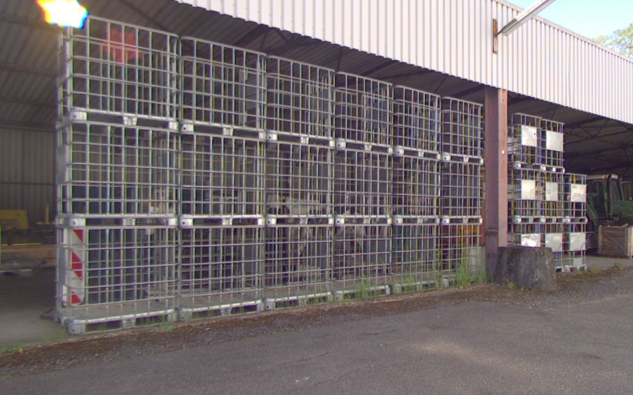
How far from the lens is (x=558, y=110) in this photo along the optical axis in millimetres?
20160

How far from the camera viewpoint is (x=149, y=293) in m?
8.00

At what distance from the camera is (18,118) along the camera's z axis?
18.4m

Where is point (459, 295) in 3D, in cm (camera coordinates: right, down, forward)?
(242, 160, 885)

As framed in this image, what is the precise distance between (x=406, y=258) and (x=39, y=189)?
13707 millimetres

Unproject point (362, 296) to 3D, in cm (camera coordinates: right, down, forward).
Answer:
(74, 151, 843)

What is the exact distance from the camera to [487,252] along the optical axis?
1099 cm

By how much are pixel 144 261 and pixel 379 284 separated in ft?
11.8

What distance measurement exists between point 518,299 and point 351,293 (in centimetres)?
273

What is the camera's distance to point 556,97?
12.0m

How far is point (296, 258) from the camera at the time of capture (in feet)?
31.0

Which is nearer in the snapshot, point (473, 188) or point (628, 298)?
point (628, 298)

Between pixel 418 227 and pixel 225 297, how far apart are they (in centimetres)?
347

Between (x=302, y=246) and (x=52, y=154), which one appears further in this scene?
(x=52, y=154)

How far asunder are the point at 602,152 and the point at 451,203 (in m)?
20.7

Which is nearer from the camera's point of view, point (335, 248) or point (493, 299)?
point (493, 299)

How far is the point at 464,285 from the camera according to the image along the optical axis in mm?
9790

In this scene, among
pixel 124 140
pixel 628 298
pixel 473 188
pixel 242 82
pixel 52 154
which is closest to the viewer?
pixel 124 140

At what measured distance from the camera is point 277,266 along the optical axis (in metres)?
7.70

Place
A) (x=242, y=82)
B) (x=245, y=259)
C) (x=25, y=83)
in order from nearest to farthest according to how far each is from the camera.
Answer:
1. (x=242, y=82)
2. (x=245, y=259)
3. (x=25, y=83)

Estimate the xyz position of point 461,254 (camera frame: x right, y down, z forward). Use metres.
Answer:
(2.76, 1.04, 9.98)

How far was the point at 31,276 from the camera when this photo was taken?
11.5m

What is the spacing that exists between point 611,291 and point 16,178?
1796 centimetres
